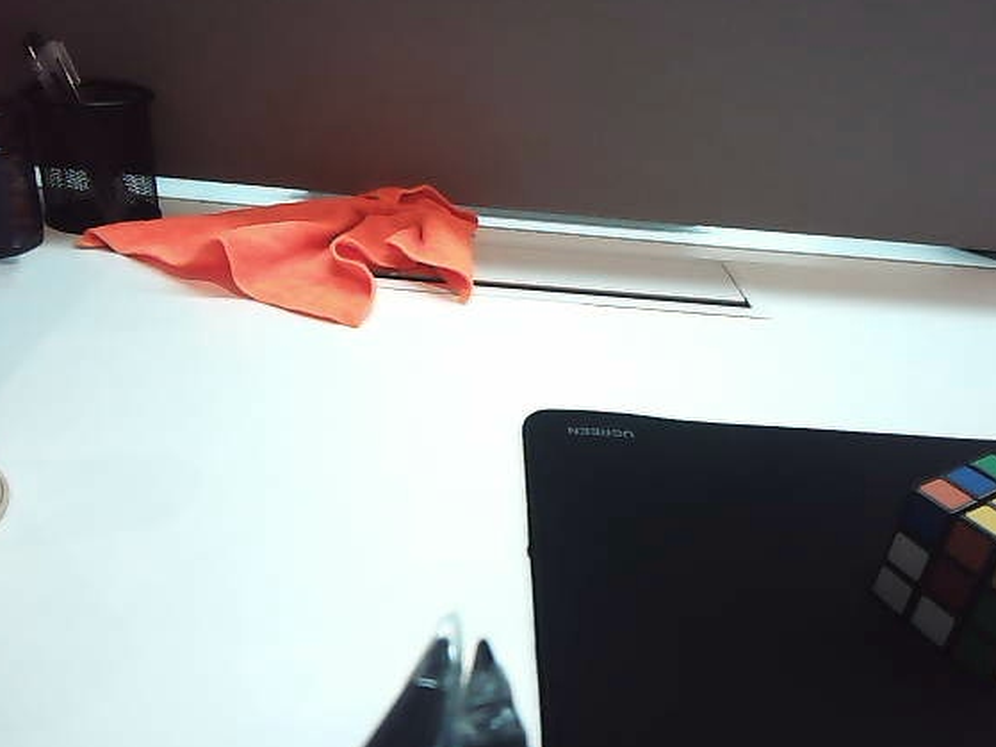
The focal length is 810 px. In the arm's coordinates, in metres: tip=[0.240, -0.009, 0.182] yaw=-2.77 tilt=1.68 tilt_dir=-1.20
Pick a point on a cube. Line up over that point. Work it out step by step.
Cube: at (989, 566)
Spot straight below the gripper: below the image
Offset right in the image ≈ 0.180 m
Offset up in the image ≈ 0.170 m
Image right, in the arm's axes = (cos(yaw), sin(yaw)) = (cos(-2.77), sin(-2.77)) = (-0.932, -0.363)
Image up, in the arm's axes = (-sin(yaw), cos(yaw)) = (0.363, -0.932)
Move = offset right * image right + offset up * image up = 0.180 * (-0.932, -0.363) + 0.170 * (0.363, -0.932) = (-0.106, -0.224) m
Goal = tip + move = (0.240, -0.009) + (-0.106, -0.224) = (0.134, -0.233) m
Distance to move = sqrt((-0.106)^2 + (-0.224)^2) = 0.248 m
Lined up before the move (within 0.02 m)? 0.248 >= 0.02, so no
